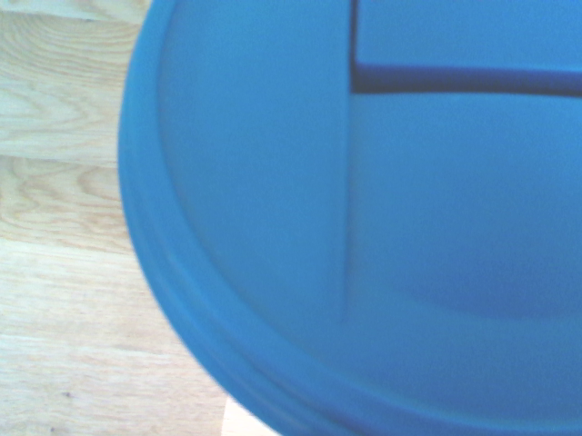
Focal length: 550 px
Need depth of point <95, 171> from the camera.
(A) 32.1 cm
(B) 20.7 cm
A
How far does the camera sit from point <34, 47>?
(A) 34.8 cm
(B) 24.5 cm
A
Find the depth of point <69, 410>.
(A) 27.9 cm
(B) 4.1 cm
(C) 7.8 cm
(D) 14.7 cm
A
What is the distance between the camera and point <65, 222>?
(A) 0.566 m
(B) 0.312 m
B
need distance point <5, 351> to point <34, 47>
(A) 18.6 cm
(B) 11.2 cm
A
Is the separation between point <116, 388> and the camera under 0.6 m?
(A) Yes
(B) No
A
